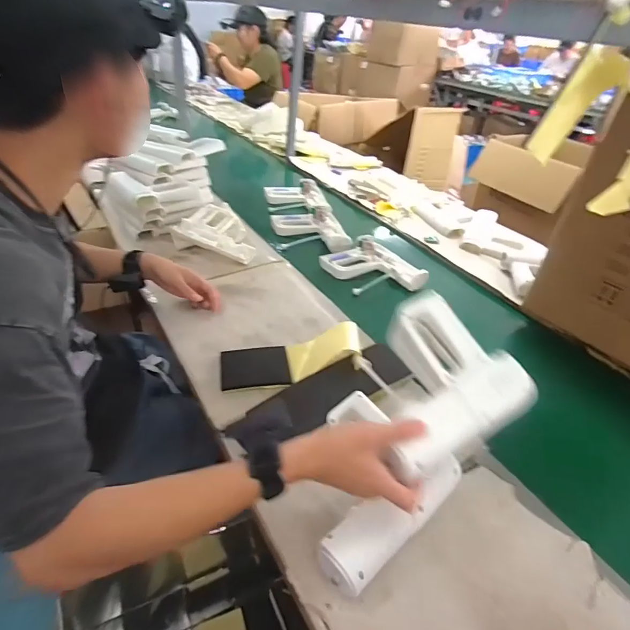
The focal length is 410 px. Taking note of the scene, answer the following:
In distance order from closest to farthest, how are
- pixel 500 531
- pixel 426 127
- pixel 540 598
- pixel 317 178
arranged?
pixel 540 598 < pixel 500 531 < pixel 317 178 < pixel 426 127

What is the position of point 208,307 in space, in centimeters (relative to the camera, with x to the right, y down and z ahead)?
(-22.0, -1.5, 85.7)

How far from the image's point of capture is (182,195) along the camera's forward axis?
42.46 inches

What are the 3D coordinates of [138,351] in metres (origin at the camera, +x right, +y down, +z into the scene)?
(-0.362, 0.074, 0.848)

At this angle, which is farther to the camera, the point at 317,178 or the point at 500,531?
the point at 317,178

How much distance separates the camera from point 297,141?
1.844 metres

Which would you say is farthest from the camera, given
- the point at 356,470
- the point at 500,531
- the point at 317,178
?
the point at 317,178

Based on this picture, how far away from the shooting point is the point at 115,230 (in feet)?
3.763

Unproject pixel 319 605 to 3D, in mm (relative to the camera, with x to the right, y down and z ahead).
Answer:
(5, 319, 456)

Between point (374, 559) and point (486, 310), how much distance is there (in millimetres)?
719

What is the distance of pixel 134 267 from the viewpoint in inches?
33.10

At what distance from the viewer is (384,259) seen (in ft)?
3.442

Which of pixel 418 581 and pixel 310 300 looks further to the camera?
pixel 310 300

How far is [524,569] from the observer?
0.498 metres

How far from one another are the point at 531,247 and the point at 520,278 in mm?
189

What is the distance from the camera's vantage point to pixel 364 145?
2.422 metres

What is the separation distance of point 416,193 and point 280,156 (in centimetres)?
66.9

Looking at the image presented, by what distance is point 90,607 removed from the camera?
2.818 feet

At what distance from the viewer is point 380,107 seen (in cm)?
232.6

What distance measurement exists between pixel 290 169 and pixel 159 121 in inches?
36.73

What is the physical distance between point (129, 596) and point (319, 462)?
849mm

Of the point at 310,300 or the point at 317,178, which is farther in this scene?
the point at 317,178
